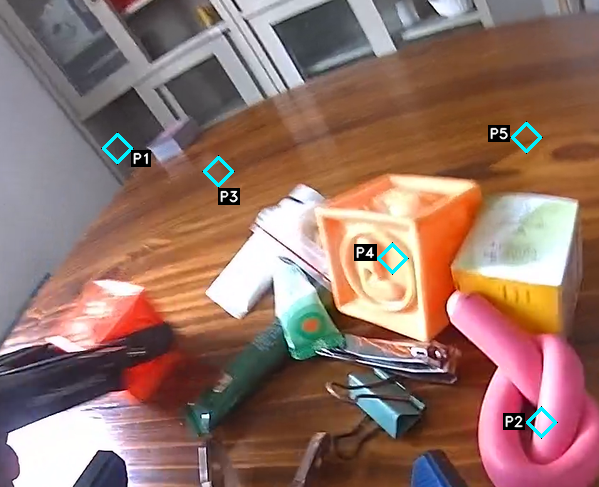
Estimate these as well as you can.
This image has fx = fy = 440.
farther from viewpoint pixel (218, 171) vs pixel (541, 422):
Pixel (218, 171)
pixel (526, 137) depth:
28.9 cm
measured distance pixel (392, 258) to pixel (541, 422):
8.3 cm
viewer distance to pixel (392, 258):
16.8 cm
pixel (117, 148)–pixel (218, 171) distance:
158.7 cm
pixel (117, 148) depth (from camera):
188.4 cm
